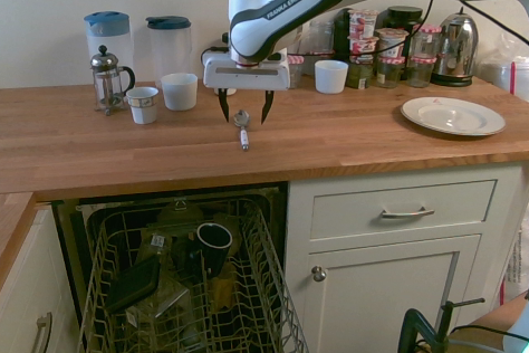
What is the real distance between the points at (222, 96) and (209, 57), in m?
0.10
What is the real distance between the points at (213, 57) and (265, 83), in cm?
13.1
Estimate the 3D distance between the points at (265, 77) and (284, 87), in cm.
5.0
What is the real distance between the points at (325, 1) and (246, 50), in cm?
17.7
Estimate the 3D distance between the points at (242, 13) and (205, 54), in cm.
21.2
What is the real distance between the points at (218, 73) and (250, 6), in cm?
18.2
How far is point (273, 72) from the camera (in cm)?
100.8
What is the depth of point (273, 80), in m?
1.02
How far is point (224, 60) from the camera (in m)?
1.00
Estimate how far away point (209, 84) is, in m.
1.04
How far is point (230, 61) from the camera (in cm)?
100.0
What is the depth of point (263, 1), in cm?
89.2
